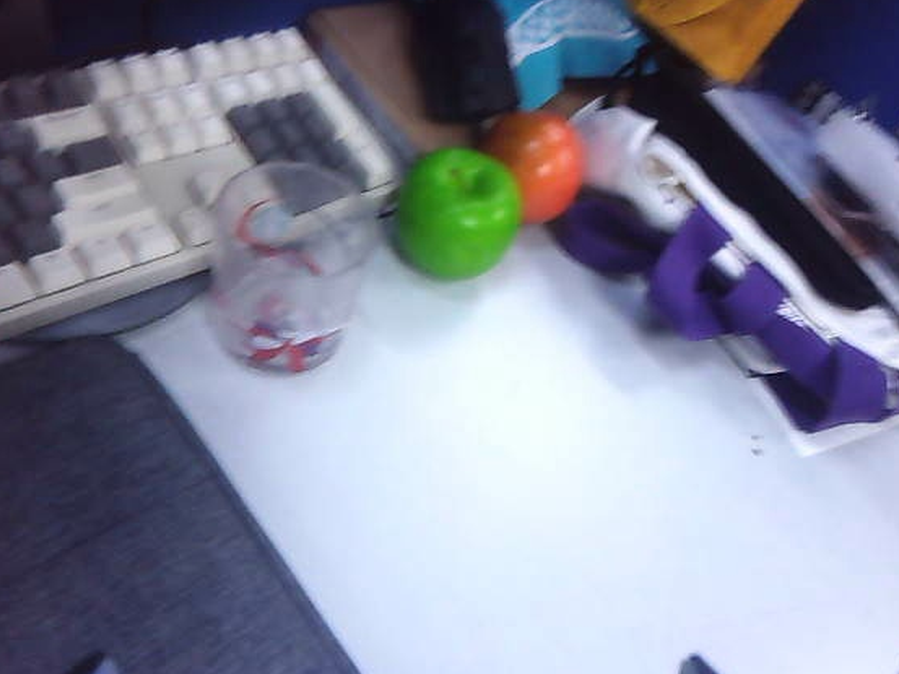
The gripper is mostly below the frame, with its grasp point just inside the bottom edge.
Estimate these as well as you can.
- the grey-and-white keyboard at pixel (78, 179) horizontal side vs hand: Left
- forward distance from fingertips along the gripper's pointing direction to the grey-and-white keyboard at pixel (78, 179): 313 mm
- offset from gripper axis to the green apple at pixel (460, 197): Right 3 mm, then down 44 mm
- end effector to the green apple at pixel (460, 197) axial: 369 mm
